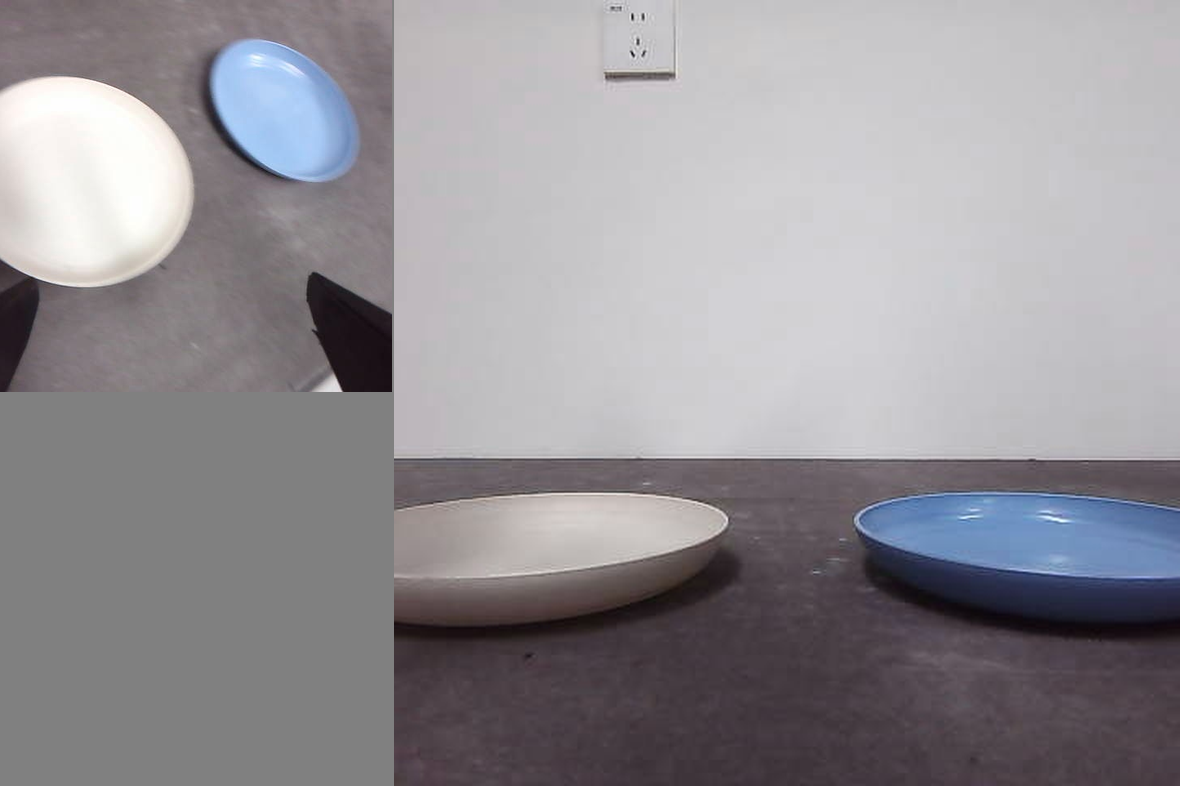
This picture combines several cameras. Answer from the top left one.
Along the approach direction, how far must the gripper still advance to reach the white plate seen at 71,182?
8.7 inches

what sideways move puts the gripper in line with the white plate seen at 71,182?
3.8 inches left

